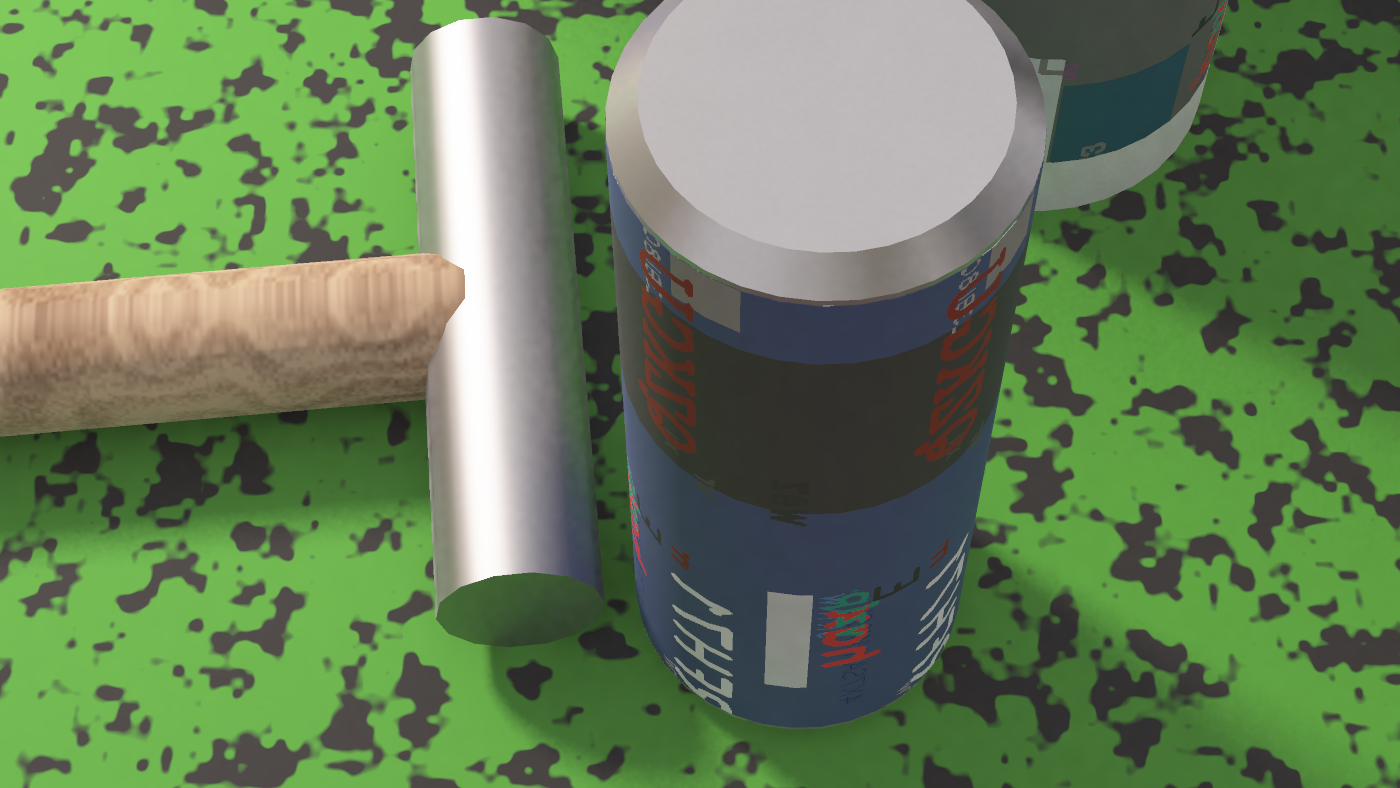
The Euclidean distance from the can at <814, 332> to the point at <970, 581> measures 13 centimetres.
The hammer at <388, 342> lies at a distance from the point at <1361, 2> of about 20 centimetres.
From the look of it, the point at <1109, 20> is 40 centimetres from the camera.
The hammer at <388, 342> lies at roughly 41 centimetres from the camera.
